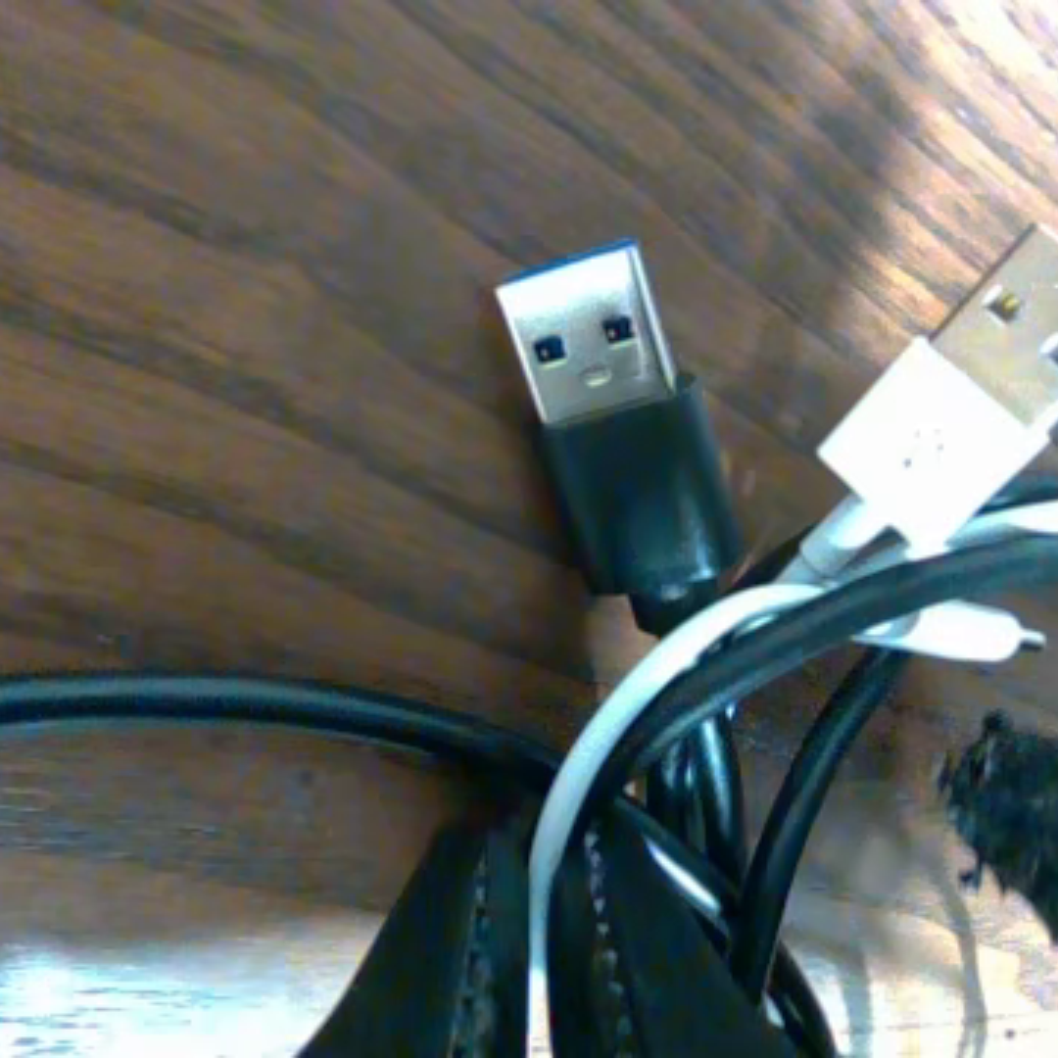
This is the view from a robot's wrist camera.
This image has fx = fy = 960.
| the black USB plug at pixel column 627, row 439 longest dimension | 0.035 meters |
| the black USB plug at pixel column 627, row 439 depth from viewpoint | 0.084 meters |
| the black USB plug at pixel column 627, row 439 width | 0.014 meters |
